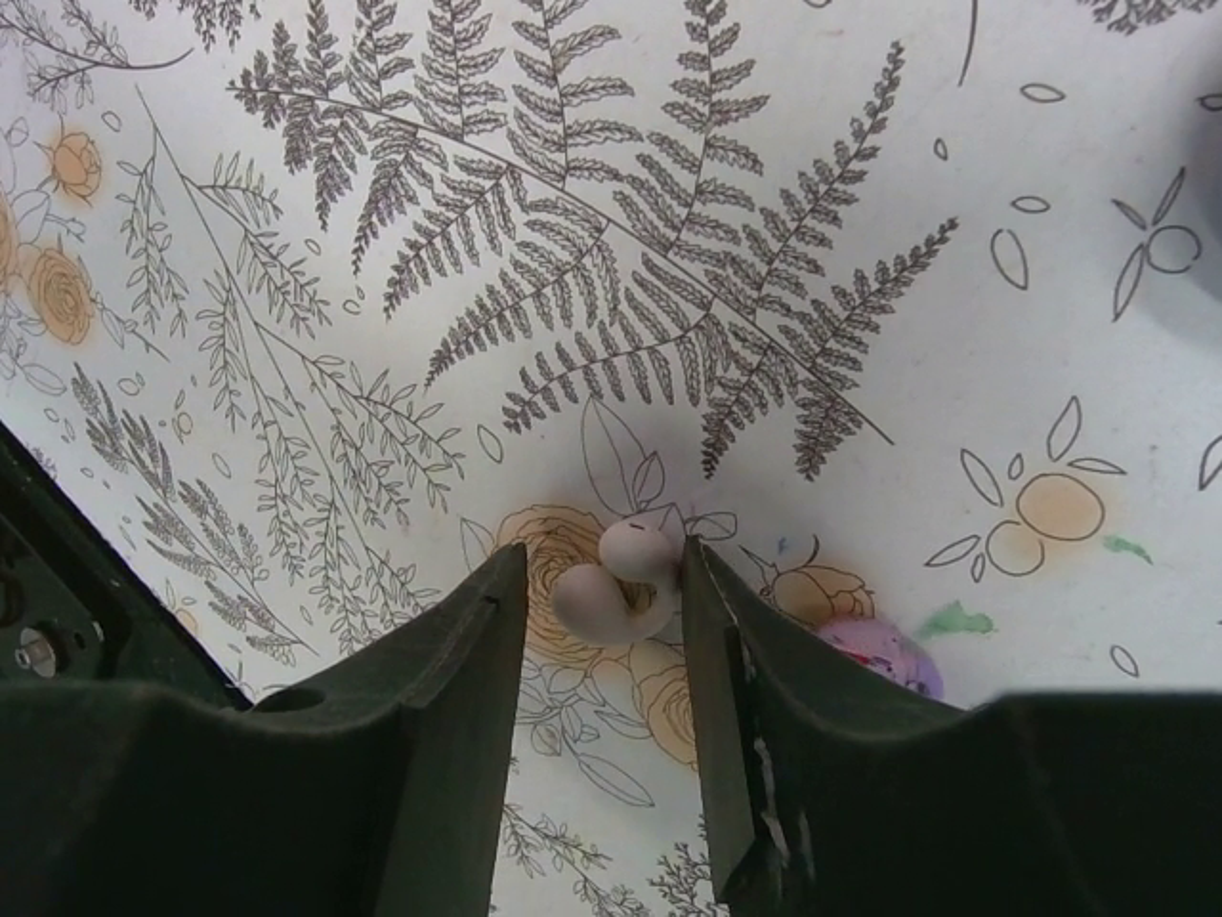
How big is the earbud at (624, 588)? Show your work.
Actual size ≈ 2.7 cm
Edges: (576, 635), (671, 544)
Size in the image = sqrt((671 - 576)^2 + (635 - 544)^2) = 132 px
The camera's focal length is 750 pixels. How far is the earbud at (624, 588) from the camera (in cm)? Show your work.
Distance from the camera = focal length * actual size / size in the image = 750 * 2.7 / 132 = 15.3 cm
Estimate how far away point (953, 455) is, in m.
0.127
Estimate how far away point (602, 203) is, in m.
0.142
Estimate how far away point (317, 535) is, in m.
0.197
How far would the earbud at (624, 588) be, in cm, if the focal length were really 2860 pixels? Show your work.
Distance from the camera = focal length * actual size / size in the image = 2860 * 2.7 / 132 = 58.5 cm
